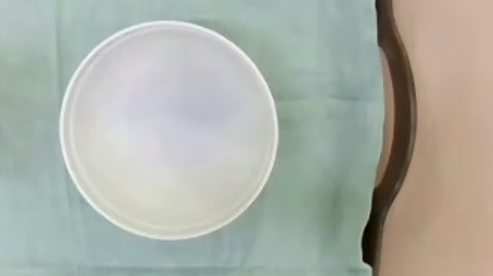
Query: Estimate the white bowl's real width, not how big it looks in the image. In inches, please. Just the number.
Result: 4.5
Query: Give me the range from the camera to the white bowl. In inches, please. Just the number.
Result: 12.3
